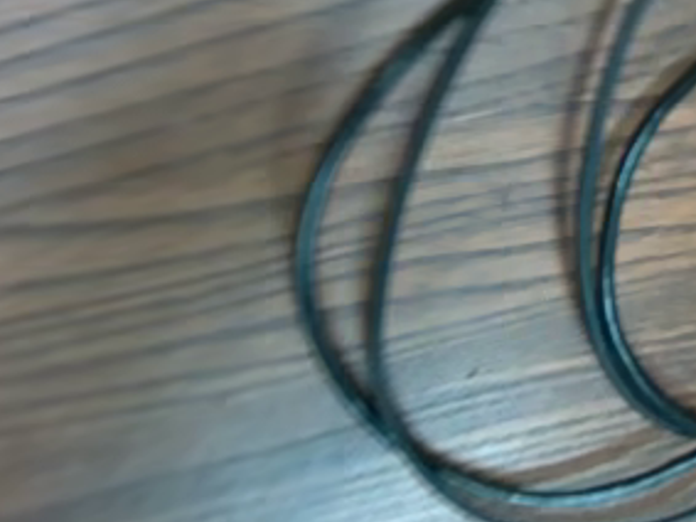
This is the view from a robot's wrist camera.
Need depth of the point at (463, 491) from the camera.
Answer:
Roughly 22.5 centimetres
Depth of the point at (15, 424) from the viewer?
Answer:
Roughly 21.1 centimetres
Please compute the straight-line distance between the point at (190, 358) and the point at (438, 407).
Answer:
Roughly 6.6 centimetres
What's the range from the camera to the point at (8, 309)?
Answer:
Roughly 20.3 centimetres
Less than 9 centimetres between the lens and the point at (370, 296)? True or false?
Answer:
False
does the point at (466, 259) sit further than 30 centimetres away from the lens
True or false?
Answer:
False
